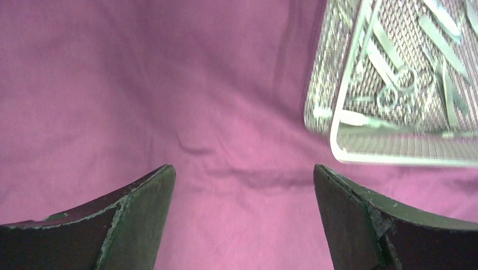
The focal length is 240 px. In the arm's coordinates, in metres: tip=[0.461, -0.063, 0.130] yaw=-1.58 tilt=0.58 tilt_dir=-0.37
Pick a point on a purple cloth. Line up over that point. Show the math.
Purple cloth: at (148, 84)
Going straight down, the gripper lands at: (219, 120)
Offset right in the picture: about -0.064 m
Offset up in the picture: about 0.038 m
Picture right, in the arm's axes = (cos(yaw), sin(yaw)) = (cos(-1.58), sin(-1.58)) = (-0.009, -1.000)
Picture up, in the arm's axes = (-sin(yaw), cos(yaw)) = (1.000, -0.009)
Move = offset right * picture right + offset up * picture up = -0.064 * (-0.009, -1.000) + 0.038 * (1.000, -0.009) = (0.039, 0.064) m
New position = tip + move = (0.461, -0.063) + (0.039, 0.064) = (0.500, 0.001) m
Length of the move = sqrt(0.039^2 + 0.064^2) = 0.075 m
Lined up already (within 0.02 m)? 0.075 >= 0.02, so no
